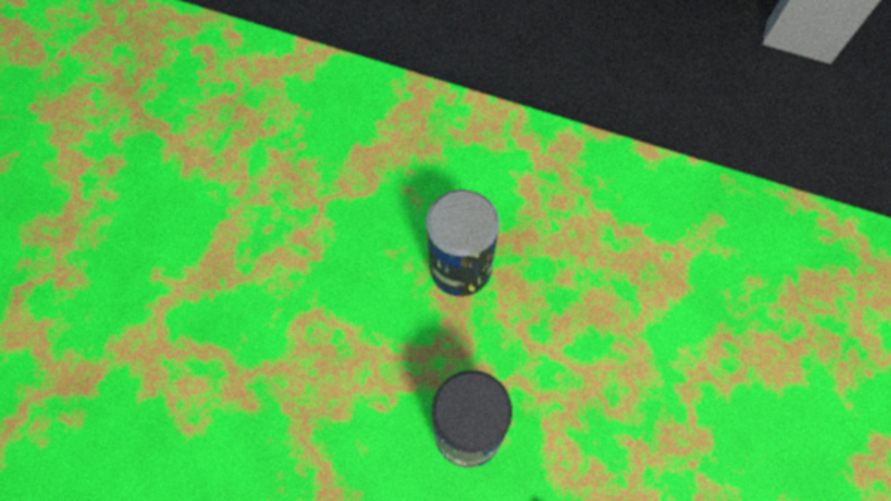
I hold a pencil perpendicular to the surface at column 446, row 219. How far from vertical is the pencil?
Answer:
0°.
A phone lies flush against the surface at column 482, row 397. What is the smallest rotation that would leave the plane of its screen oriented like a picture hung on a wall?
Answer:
90°.
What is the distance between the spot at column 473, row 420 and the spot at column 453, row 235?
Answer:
16.2 centimeters.
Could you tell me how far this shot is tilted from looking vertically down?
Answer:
22°.
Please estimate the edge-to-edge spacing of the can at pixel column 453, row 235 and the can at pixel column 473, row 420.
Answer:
10.1 centimeters.
